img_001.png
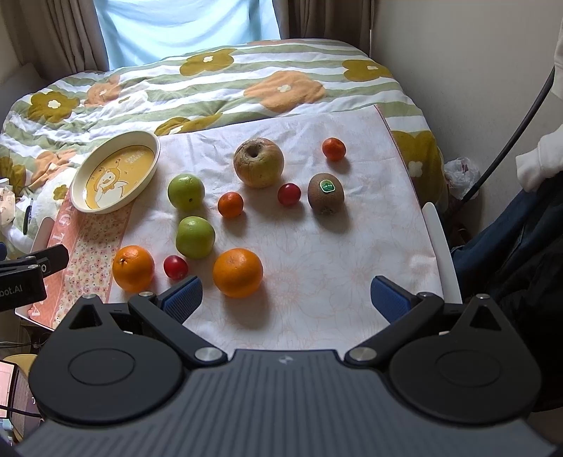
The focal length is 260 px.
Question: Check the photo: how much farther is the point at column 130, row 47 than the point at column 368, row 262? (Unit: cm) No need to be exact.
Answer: The point at column 130, row 47 sits 89 centimeters further back.

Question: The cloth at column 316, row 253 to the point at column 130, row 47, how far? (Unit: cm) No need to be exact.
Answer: Somewhere around 178 centimeters.

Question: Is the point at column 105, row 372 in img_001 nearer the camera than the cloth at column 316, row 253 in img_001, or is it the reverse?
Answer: the point at column 105, row 372 in img_001

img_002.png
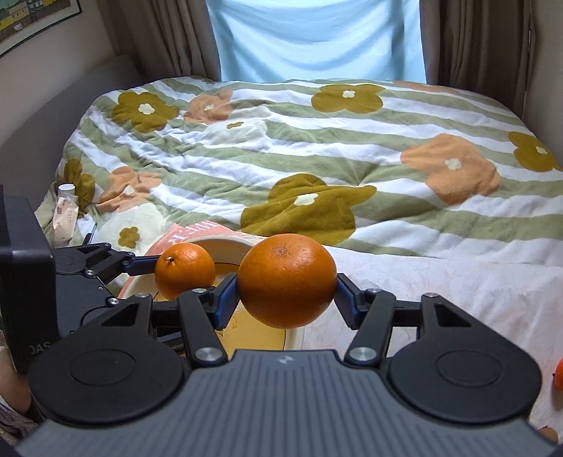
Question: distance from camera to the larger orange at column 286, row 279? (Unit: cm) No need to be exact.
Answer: Roughly 11 centimeters.

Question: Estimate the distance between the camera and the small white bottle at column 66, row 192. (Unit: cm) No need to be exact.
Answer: 72 centimeters or so.

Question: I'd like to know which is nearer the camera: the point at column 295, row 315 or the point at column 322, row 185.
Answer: The point at column 295, row 315 is closer.

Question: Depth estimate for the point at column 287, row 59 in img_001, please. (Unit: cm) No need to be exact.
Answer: Approximately 101 centimeters.

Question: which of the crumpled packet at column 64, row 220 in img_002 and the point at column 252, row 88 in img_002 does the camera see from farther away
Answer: That's the point at column 252, row 88 in img_002.

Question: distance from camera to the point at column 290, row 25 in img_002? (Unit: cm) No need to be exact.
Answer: Its depth is about 109 centimeters.

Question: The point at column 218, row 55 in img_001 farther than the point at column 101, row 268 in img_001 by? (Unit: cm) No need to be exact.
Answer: 72 centimeters farther.

